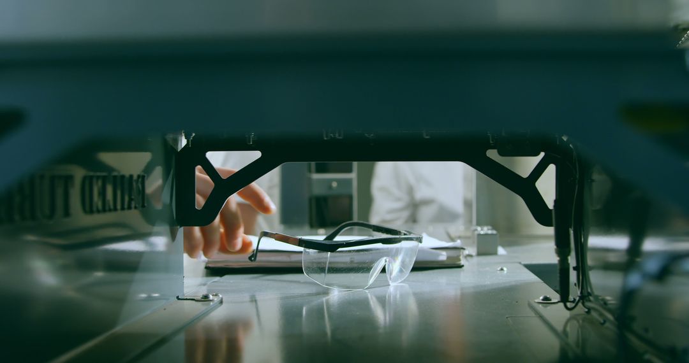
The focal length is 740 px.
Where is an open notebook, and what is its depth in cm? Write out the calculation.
Pixel: (293, 253)
Edges: (208, 258), (464, 249)
Size in pixels = √((464 - 208)² + (258 - 249)²) = 256 px
Actual size ≈ 28.2 cm
Depth = focal length · actual size / size in pixels = 740 · 28.2 / 256 = 81.5 cm
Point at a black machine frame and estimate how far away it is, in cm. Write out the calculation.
Pixel: (402, 150)
Edges: (178, 154), (577, 188)
Size in pixels = √((577 - 178)² + (188 - 154)²) = 400 px
Actual size ≈ 32.3 cm
Depth = focal length · actual size / size in pixels = 740 · 32.3 / 400 = 59.8 cm
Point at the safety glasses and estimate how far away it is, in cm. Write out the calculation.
Pixel: (353, 256)
Edges: (250, 256), (415, 256)
Size in pixels = 415 - 250 = 165 px
Actual size ≈ 16.0 cm
Depth = focal length · actual size / size in pixels = 740 · 16.0 / 165 = 71.8 cm
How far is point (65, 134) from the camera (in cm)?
38.9
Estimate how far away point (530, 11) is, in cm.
36.8
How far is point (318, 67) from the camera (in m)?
0.385
